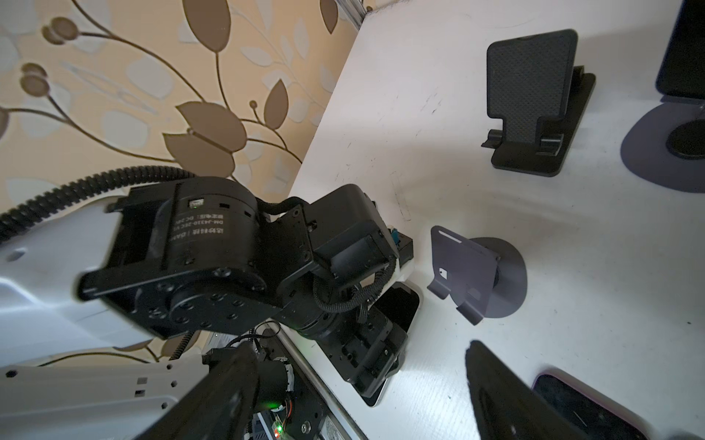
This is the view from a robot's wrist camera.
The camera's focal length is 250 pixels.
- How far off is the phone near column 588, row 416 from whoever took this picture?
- 192 millimetres
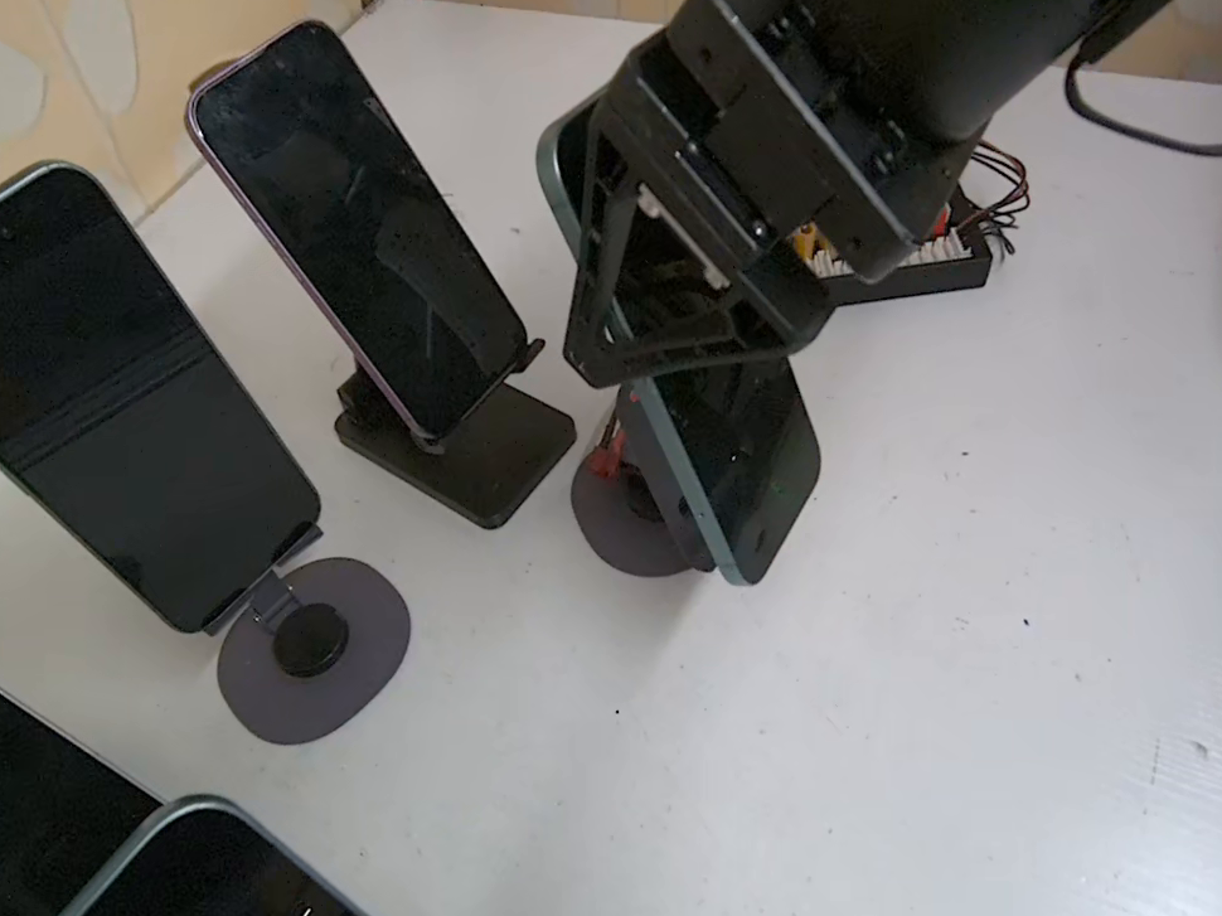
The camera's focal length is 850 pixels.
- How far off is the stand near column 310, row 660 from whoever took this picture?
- 363 millimetres
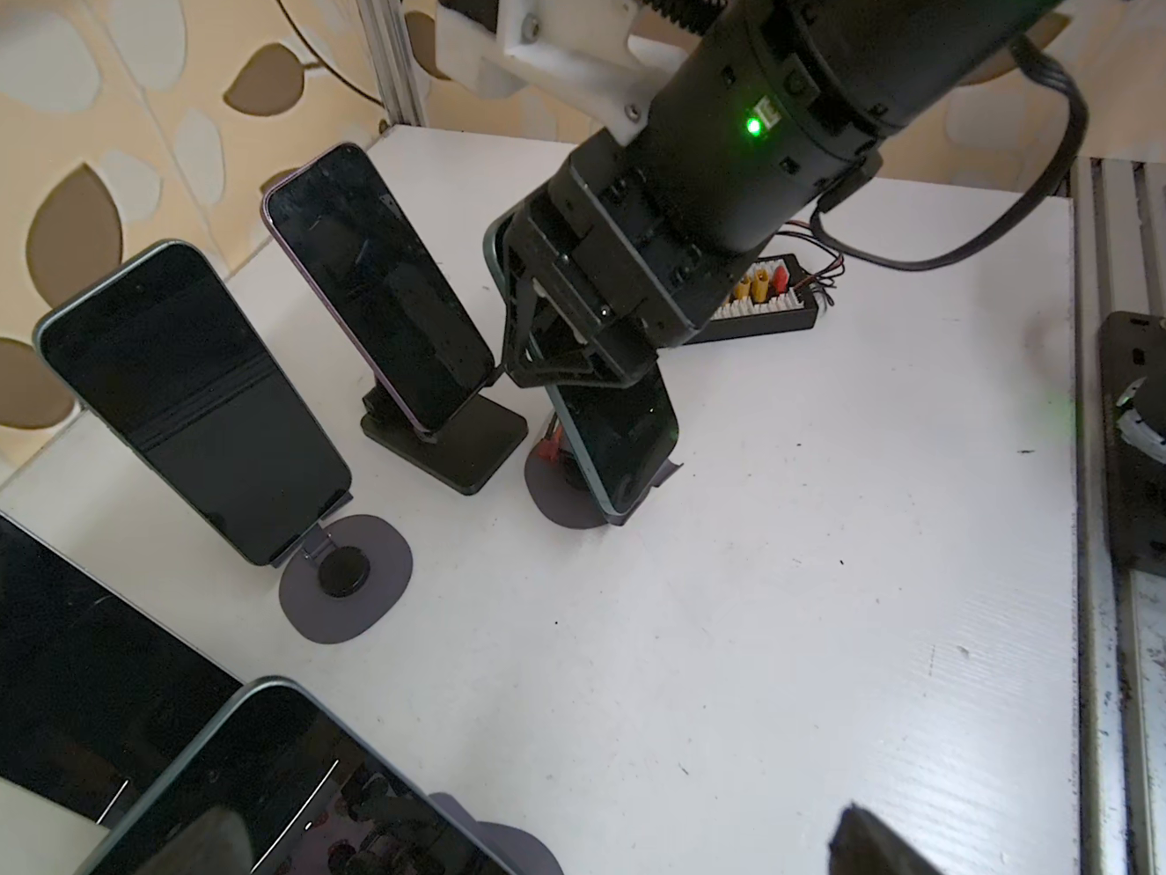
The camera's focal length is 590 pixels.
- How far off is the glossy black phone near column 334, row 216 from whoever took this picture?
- 322 millimetres
